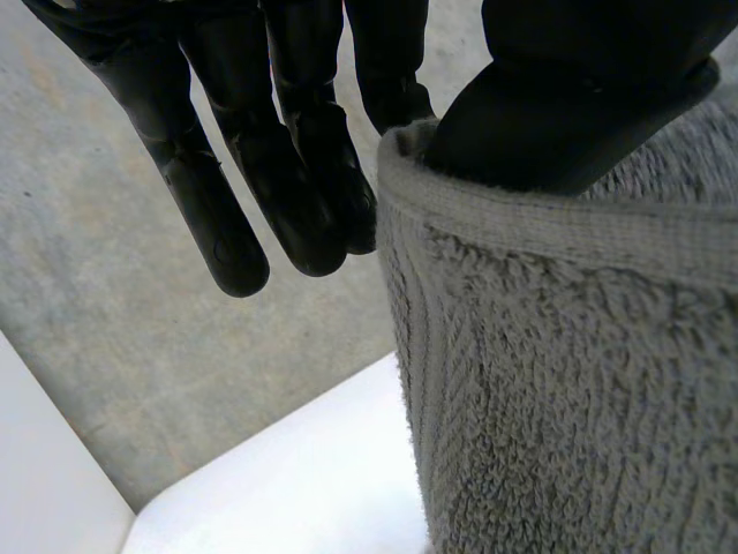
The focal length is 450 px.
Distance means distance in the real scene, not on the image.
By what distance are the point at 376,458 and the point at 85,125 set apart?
0.589 metres

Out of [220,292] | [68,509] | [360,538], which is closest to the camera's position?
[360,538]

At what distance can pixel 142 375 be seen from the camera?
0.676 metres

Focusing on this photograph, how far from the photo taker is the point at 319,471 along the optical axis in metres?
0.529

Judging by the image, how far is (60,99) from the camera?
2.010ft

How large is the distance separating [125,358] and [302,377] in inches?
10.50

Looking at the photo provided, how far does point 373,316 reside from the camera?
0.757 m

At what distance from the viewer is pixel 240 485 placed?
0.592 m

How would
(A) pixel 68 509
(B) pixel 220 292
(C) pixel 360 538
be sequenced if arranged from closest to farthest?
1. (C) pixel 360 538
2. (A) pixel 68 509
3. (B) pixel 220 292

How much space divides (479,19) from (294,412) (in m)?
0.718

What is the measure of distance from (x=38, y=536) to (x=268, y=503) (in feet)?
0.799

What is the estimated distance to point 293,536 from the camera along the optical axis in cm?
44.3

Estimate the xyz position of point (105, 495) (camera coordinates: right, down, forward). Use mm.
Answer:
(-374, 303, 633)

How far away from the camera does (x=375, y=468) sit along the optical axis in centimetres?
48.2

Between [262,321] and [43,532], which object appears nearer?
[43,532]

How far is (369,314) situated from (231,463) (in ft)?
1.017

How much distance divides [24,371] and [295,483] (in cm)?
41.8

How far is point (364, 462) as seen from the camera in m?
0.501

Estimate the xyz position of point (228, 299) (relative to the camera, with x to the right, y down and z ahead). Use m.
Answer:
(-0.217, 0.029, 0.696)

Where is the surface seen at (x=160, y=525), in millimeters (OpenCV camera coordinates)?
(-279, 326, 597)

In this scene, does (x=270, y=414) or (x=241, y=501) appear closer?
(x=241, y=501)

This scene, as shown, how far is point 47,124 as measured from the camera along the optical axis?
61.2 cm

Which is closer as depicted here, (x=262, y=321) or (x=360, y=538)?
(x=360, y=538)
